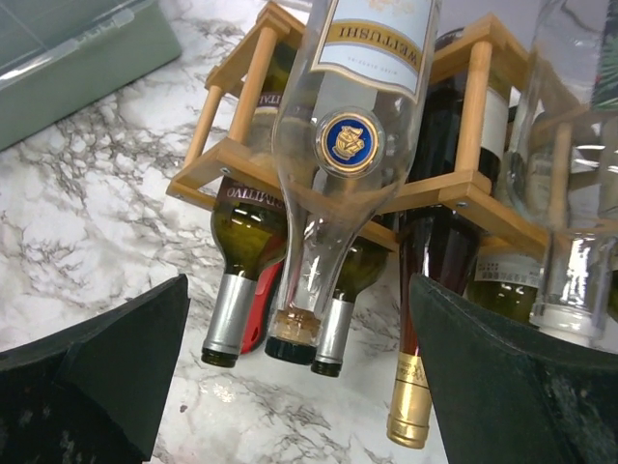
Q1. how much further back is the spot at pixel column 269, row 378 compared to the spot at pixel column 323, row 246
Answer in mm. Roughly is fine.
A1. 215 mm.

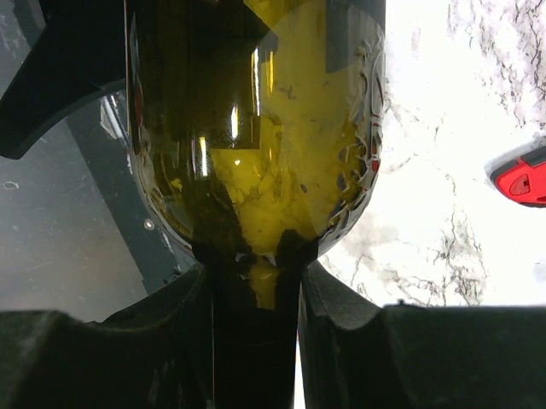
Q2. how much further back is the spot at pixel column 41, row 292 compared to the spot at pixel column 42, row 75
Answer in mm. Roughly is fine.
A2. 365 mm.

